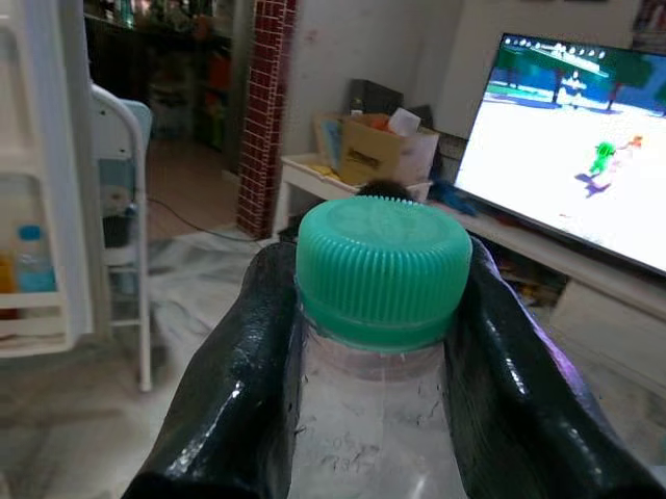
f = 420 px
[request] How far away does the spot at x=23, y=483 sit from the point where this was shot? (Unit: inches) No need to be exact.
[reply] 32 in.
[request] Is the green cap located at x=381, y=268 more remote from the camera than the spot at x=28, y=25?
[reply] no
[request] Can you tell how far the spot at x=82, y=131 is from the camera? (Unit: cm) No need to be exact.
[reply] Depth: 65 cm.
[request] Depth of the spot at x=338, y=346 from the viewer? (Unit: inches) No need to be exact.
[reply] The depth is 3 in.
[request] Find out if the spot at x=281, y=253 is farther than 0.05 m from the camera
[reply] yes
